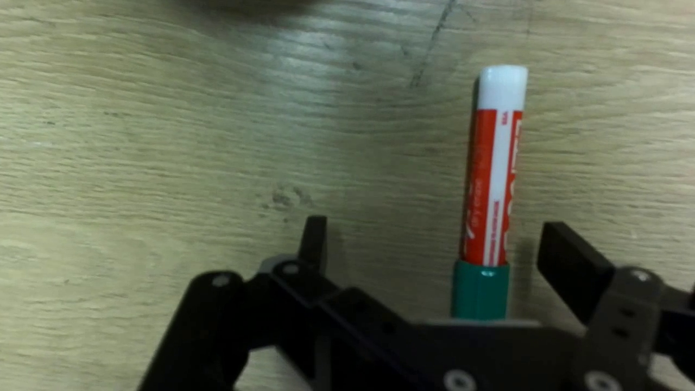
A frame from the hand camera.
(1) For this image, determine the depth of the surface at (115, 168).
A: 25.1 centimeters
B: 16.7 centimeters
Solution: B: 16.7 centimeters
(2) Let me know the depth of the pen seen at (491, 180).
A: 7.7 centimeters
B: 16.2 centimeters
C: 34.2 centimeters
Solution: B: 16.2 centimeters
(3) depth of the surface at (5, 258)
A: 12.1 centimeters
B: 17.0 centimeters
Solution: B: 17.0 centimeters
